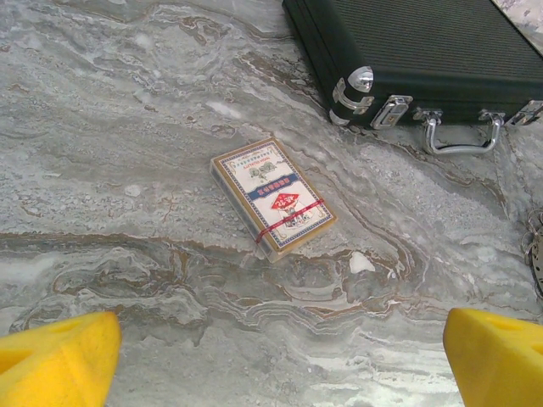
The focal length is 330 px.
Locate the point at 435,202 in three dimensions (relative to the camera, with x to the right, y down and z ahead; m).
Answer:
(0.153, -0.002, 0.317)

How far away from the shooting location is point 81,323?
82 mm

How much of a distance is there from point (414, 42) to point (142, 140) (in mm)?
275

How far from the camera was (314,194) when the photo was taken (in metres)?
0.26

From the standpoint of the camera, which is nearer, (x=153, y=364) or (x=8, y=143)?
(x=153, y=364)

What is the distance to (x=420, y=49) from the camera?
1.063 feet

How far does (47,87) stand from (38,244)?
0.14 m

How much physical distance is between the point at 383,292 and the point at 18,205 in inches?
10.27

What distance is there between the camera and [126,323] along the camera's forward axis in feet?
0.64

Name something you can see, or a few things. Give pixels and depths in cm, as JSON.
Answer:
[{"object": "black case", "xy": [424, 51], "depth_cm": 32.6}, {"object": "red-and-white card pack", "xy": [273, 197], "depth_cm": 24.7}]

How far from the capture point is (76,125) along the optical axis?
25.5 cm

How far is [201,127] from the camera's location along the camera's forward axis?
11.26 inches

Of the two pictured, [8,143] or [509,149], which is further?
[509,149]

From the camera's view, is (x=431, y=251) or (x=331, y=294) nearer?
(x=331, y=294)

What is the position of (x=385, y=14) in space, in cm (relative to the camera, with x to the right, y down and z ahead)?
(11.4, -19.6, 34.1)

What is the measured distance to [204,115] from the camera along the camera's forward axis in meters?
0.29

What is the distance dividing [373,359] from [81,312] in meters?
0.19

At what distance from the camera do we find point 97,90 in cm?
27.6
